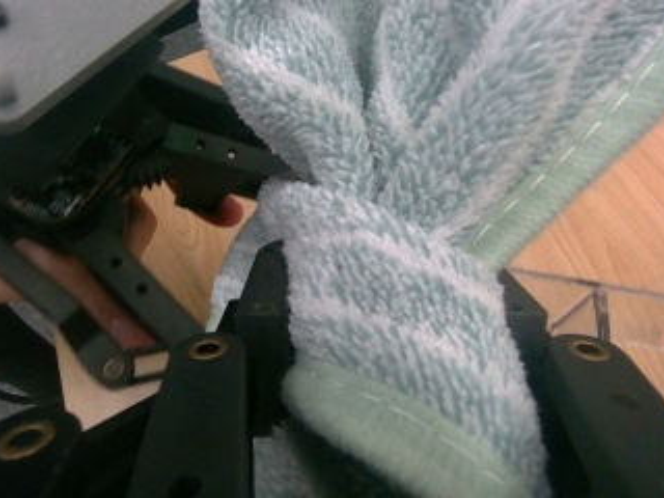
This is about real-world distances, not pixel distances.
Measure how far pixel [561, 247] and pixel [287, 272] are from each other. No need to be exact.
24 cm
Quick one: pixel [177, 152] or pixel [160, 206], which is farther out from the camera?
pixel [160, 206]
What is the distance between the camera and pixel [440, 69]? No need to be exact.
7 cm
